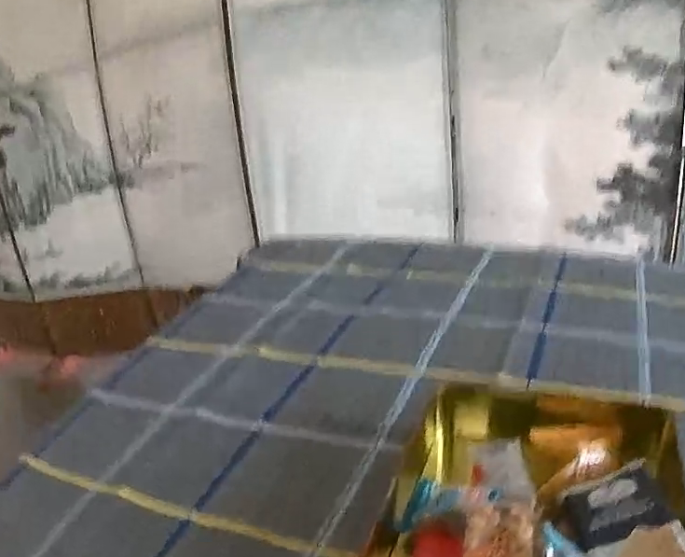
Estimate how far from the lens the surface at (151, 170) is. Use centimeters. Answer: Roughly 154.4 cm.
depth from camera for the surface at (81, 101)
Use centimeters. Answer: Roughly 153.8 cm.
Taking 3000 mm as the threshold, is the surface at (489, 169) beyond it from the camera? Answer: No.
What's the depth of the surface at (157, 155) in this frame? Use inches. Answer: Roughly 59.7 in.
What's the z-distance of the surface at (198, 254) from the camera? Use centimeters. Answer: Roughly 159.3 cm.
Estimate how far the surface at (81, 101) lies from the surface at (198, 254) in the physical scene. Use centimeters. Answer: Roughly 61.0 cm.
